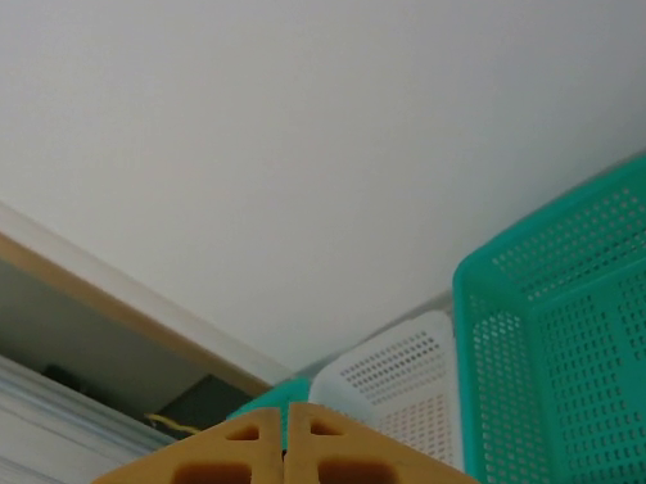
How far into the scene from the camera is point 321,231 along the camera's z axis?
2.313 ft

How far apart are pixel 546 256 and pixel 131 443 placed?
82.5cm

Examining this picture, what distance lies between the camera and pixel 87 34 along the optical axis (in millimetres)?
545

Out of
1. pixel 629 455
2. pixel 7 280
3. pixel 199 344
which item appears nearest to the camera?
pixel 629 455

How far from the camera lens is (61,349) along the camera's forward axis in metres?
3.413

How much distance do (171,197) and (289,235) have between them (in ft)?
0.571

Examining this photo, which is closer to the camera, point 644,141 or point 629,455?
point 629,455

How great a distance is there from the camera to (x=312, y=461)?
0.232 feet

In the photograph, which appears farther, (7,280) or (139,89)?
(7,280)

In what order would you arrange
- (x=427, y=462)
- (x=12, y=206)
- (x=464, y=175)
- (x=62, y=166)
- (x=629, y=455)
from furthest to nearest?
1. (x=12, y=206)
2. (x=62, y=166)
3. (x=464, y=175)
4. (x=629, y=455)
5. (x=427, y=462)

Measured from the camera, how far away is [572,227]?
59.6 cm

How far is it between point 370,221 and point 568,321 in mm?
265

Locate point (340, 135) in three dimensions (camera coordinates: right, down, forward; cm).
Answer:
(2.0, -12.5, 60.0)

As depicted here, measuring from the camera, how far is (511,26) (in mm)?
508

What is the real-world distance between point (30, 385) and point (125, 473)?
99.7 cm

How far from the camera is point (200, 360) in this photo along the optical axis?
0.940 meters

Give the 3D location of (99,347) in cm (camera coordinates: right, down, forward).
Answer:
(-153.3, 72.2, 334.8)

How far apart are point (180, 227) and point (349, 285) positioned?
0.268 meters

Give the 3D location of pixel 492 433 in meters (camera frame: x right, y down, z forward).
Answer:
(0.170, 0.192, 0.518)

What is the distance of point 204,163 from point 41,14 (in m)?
0.244

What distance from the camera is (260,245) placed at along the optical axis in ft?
2.414

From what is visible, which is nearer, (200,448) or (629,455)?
(200,448)

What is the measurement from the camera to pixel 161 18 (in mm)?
527
